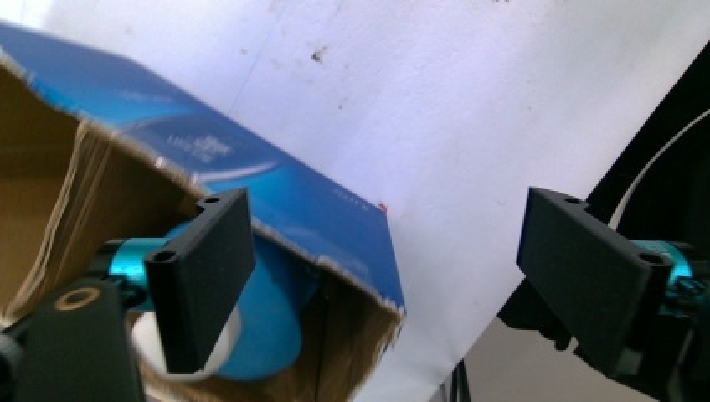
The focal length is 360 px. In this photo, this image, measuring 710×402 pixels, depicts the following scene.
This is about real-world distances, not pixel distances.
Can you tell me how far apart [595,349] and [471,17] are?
0.272 metres

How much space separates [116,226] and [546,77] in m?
0.323

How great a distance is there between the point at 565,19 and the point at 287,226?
275 mm

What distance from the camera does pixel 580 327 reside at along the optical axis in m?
0.083

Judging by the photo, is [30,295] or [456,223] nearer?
[30,295]

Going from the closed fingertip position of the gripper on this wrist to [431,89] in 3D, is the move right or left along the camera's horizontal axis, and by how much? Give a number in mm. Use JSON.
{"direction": "right", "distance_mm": 52}

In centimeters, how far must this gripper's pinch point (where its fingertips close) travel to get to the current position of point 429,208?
21.2

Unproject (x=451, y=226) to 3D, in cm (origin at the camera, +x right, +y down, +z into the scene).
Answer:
(8.5, 2.3, 32.3)

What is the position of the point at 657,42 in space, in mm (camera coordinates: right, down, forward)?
(238, -125, 285)

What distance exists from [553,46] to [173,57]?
0.997ft

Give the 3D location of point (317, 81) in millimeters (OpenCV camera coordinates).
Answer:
(-31, -97, 294)

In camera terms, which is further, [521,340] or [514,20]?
[521,340]

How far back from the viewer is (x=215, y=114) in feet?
0.924

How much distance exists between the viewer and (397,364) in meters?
0.357

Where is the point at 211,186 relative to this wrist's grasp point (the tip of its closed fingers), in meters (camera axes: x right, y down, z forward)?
(-0.069, -0.013, 0.038)

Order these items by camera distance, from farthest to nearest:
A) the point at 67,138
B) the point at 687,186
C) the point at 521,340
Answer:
the point at 521,340 > the point at 687,186 > the point at 67,138

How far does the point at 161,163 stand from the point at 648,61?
35.7 cm

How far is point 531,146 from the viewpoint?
30.5cm

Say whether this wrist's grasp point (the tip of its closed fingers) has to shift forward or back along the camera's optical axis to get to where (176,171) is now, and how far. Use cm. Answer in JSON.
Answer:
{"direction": "forward", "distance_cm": 3.2}

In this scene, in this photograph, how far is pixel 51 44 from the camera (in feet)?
0.649

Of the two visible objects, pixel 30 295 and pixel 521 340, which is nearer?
pixel 30 295

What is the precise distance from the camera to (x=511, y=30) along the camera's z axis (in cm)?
28.4

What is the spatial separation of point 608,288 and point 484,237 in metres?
0.259

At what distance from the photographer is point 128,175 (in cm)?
19.1

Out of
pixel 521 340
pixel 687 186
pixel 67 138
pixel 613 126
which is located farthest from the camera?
pixel 521 340

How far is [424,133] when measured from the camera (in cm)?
30.3

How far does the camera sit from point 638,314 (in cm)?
6.8
